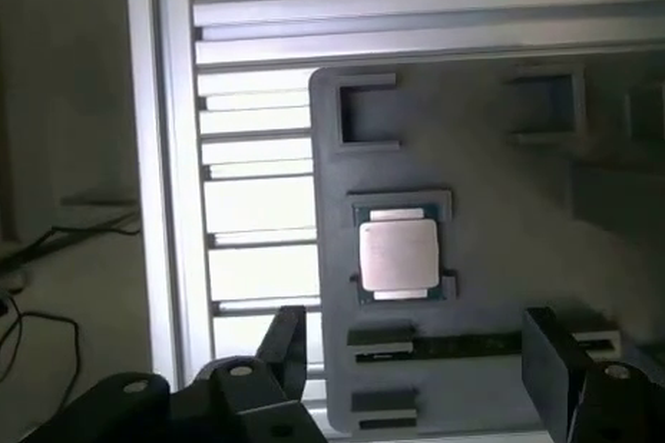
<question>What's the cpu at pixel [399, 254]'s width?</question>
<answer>I'd put it at 4.3 cm.</answer>
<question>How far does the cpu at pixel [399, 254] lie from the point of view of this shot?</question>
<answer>About 30.0 cm from the camera.</answer>
